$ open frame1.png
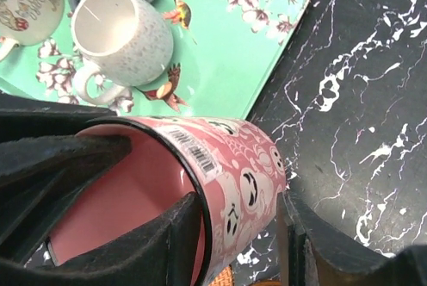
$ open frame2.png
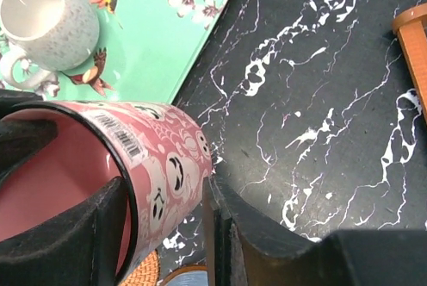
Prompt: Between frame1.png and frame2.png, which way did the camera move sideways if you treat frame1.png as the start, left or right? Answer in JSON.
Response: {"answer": "right"}

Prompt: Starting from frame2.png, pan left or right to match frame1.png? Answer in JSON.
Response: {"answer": "left"}

